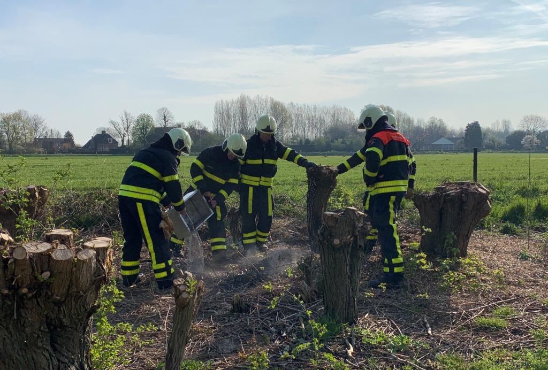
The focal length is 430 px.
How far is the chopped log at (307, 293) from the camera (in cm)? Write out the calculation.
Edges: (301, 281), (313, 301)
Physical span ≈ 27.5 cm
Span in the image = √((313 − 301)² + (301 − 281)²) = 23 px
Depth = focal length × physical span / span in the image = 430 × 27.5 / 23 = 514.1 cm
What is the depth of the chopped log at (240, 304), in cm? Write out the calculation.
Edges: (231, 305), (250, 305)
Physical span ≈ 21.1 cm
Span in the image = 250 − 231 = 19 px
Depth = focal length × physical span / span in the image = 430 × 21.1 / 19 = 477.5 cm
